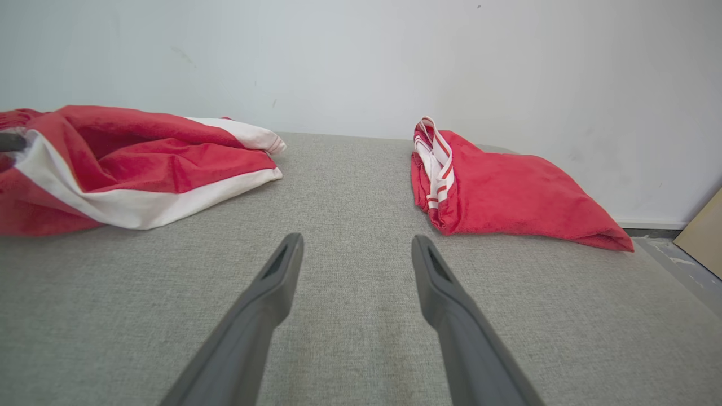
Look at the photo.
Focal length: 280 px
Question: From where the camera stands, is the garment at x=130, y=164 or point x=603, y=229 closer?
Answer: The garment at x=130, y=164 is the nearer one.

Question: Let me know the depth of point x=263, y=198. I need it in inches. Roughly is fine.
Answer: It's 10 in away.

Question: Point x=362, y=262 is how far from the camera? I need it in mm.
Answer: Roughly 203 mm from the viewpoint.

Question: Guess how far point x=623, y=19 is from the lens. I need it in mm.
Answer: Roughly 500 mm from the viewpoint.

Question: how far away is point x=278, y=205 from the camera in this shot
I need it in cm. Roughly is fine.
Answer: About 24 cm from the camera.

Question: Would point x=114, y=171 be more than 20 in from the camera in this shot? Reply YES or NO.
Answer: NO

